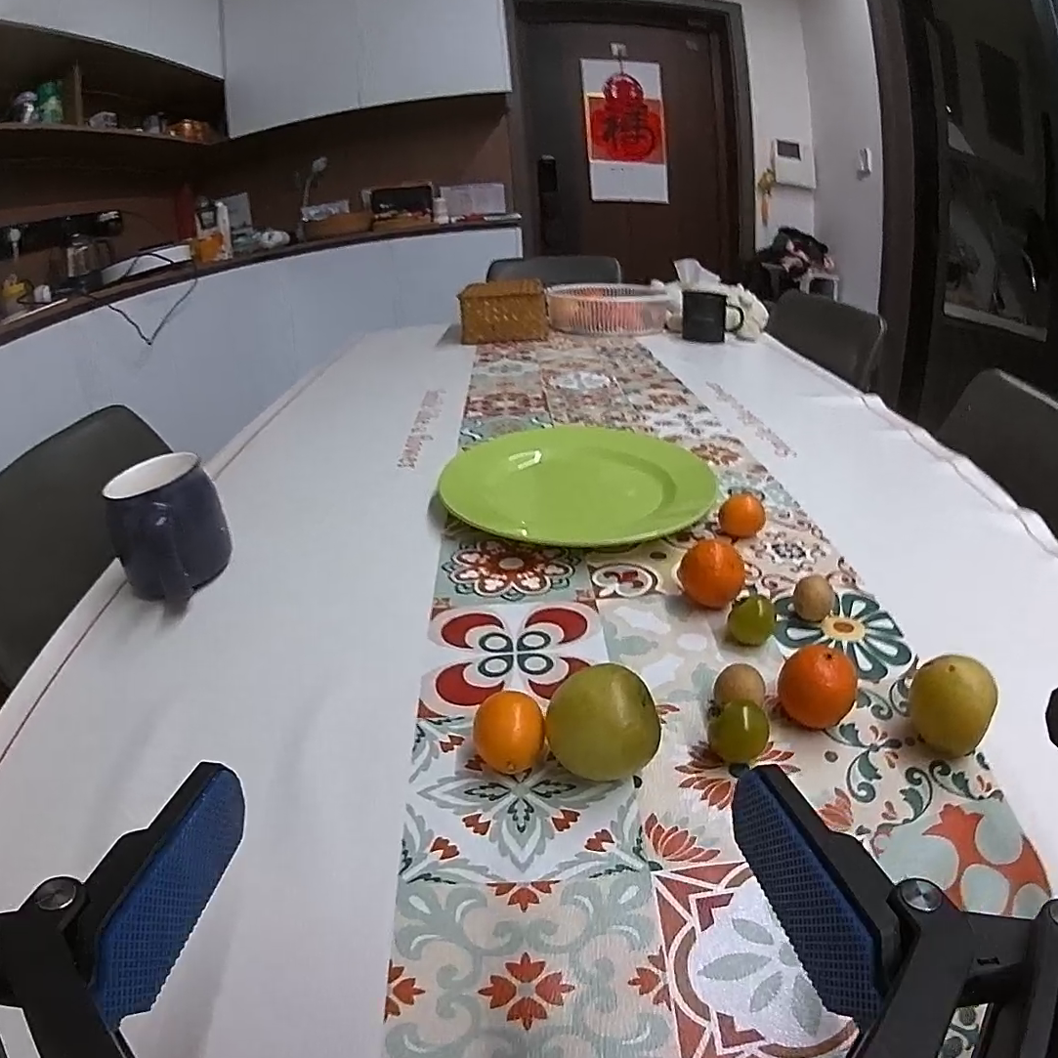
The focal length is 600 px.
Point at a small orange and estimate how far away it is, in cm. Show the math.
Location: (509, 732)
Endpoints: (508, 690), (508, 775)
Size in the image = 775 - 690 = 85 px
Actual size ≈ 3.6 cm
Distance = focal length × actual size / size in the image = 600 × 3.6 / 85 = 25.4 cm
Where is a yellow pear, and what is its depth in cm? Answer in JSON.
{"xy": [952, 704], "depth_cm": 21.3}
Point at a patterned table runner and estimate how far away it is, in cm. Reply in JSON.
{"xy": [553, 922], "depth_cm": 19.8}
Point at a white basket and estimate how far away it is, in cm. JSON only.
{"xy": [607, 307], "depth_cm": 99.4}
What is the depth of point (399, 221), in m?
1.842
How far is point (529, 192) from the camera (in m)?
1.939
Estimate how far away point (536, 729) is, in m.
0.249
